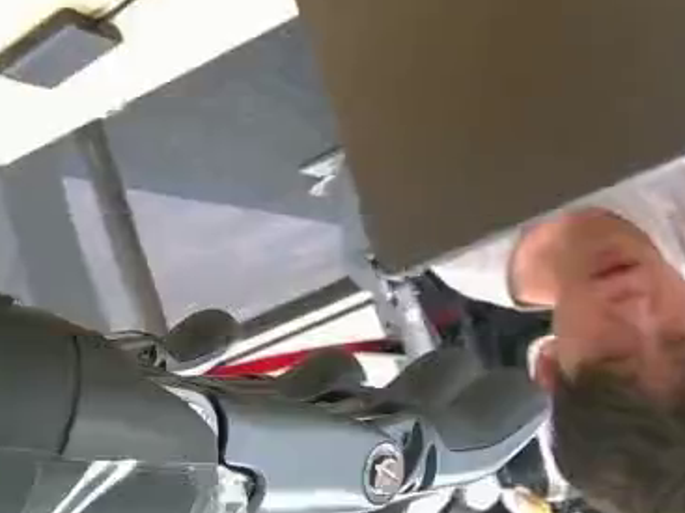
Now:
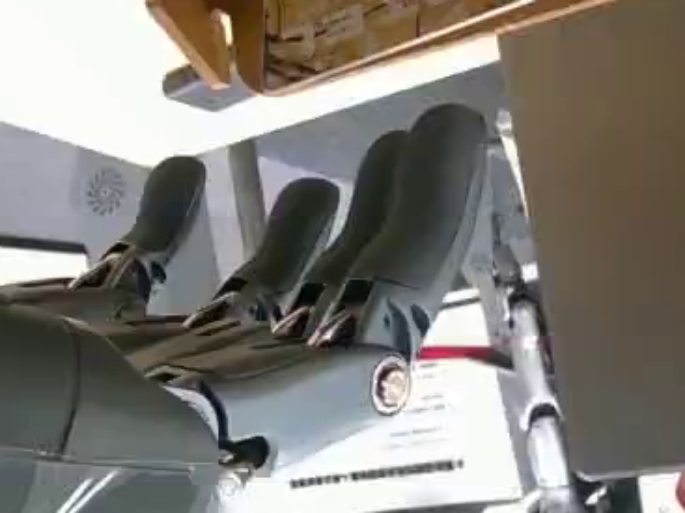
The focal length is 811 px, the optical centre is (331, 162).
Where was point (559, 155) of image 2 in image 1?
[340, 35]
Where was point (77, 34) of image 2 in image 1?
out of view
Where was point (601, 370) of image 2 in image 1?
[394, 192]
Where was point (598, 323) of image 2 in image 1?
[387, 157]
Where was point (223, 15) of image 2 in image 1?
out of view
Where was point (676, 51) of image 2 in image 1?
out of view
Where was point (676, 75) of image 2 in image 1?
out of view
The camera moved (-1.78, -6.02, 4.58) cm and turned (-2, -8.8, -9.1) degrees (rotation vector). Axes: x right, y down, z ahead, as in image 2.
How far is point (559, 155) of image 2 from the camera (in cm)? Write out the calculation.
In image 1: (340, 35)
Lens distortion: small
Without the rotation = (340, 35) rotated by (2, 8.8, 9.1) degrees = (489, 17)
Shift in y = 17 - 155 = -138 px
Pixels from centre = 17 - 162 = -145 px
Depth = (focal length × move down - pixels from centre × move ahead) / shift = (811 × (-6.02) - (-145) × 4.58) / (-138) = (-4882.22 - (-664.1)) / (-138) = -4218.12 / (-138) = 30.6 cm
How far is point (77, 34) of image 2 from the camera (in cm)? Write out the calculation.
In image 1: out of view, so can't triangulate
Estimated depth ≈ 42.9 cm
